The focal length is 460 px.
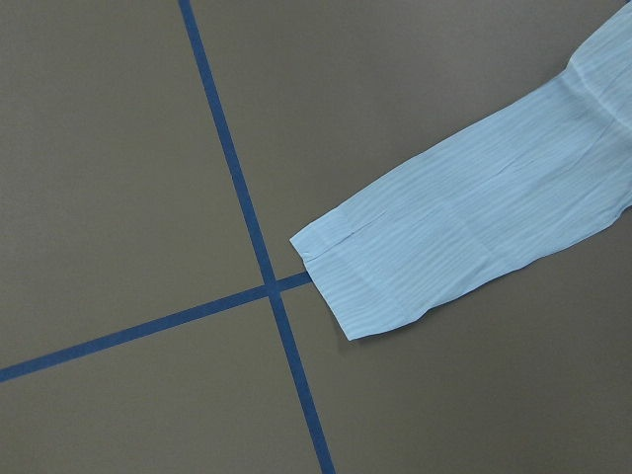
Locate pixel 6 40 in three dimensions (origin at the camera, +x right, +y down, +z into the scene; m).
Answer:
(-0.276, -0.177, 0.406)

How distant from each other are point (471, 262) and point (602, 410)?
0.506ft

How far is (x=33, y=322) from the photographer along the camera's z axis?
0.365 meters

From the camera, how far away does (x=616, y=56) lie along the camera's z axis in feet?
1.350

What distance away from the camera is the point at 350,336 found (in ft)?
1.191

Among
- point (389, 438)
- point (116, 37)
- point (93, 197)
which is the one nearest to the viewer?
point (389, 438)

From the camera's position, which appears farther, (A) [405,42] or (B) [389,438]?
(A) [405,42]

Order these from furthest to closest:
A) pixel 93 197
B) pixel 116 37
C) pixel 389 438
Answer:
pixel 116 37 → pixel 93 197 → pixel 389 438

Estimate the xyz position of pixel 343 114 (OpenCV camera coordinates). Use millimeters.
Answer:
(23, -109, 400)

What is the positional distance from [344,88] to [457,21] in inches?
4.87

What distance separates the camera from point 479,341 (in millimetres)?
370

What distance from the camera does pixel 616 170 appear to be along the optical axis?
39.3 centimetres

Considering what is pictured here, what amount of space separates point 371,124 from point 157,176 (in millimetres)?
188

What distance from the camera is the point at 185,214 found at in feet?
1.254

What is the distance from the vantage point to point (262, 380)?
14.23 inches

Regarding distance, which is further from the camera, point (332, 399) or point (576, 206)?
point (576, 206)

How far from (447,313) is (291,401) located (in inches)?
5.63

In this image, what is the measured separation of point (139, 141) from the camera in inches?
15.44

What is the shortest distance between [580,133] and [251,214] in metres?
0.293

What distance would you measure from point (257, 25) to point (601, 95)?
0.312m

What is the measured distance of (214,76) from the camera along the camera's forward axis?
403 mm

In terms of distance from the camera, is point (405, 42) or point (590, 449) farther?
point (405, 42)

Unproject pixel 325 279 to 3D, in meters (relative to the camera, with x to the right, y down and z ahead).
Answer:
(0.007, 0.033, 0.374)
